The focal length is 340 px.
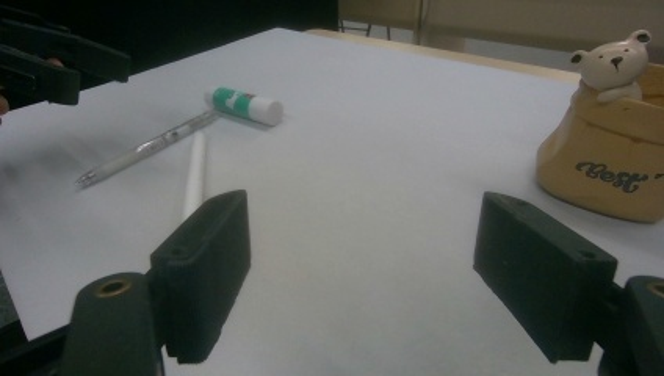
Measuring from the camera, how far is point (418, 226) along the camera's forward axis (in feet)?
0.743

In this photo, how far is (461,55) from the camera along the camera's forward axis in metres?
0.533

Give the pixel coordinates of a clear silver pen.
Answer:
(146, 149)

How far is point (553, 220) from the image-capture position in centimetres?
8.0

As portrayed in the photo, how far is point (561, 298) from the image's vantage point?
69 mm

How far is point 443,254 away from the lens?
0.207 m

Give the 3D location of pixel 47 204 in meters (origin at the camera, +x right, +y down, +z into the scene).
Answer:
(-0.228, 0.013, 0.272)

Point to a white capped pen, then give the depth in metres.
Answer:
(194, 174), 0.285 metres

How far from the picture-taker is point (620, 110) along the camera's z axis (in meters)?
0.188

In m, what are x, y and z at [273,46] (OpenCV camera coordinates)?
(-0.097, -0.237, 0.568)

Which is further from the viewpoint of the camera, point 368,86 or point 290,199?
point 368,86

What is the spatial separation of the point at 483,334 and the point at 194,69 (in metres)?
0.495

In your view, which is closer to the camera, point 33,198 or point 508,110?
point 33,198

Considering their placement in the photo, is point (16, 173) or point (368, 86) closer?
point (16, 173)

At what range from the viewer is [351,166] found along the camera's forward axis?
0.285m

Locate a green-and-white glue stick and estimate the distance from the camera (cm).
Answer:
[245,105], 34.9 cm

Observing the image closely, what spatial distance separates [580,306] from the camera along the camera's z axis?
0.067 meters

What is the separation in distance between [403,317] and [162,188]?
21.4cm

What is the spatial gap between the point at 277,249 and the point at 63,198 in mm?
196

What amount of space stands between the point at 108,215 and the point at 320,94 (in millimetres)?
252
